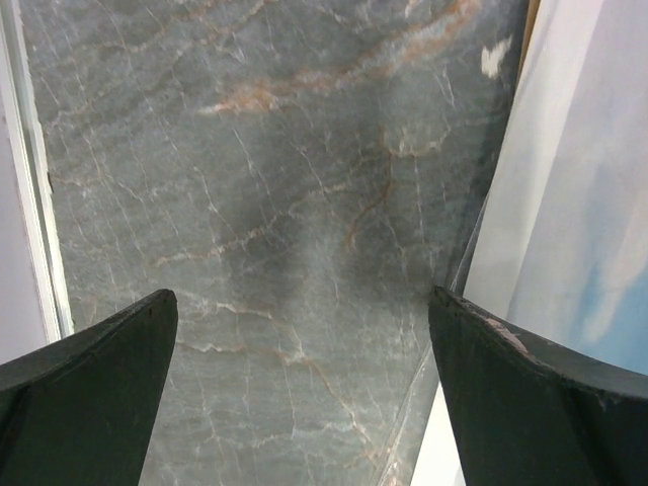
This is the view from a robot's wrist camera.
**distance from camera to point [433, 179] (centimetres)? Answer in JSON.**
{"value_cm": 14.3}

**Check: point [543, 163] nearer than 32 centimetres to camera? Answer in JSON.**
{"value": true}

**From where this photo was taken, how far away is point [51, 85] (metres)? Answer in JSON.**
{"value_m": 0.180}

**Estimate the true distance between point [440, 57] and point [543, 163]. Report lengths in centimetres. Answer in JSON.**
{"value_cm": 4.4}

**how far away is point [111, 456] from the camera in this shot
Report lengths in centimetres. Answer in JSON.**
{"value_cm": 9.6}

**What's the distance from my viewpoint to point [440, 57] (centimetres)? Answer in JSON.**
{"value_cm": 13.2}

